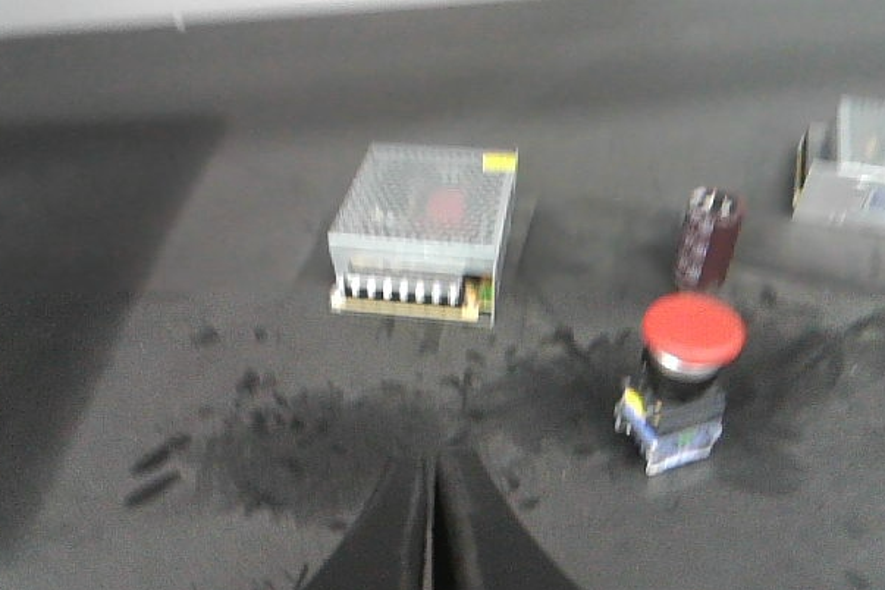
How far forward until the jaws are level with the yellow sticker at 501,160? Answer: 37.2 cm
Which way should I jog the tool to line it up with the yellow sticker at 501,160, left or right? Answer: right
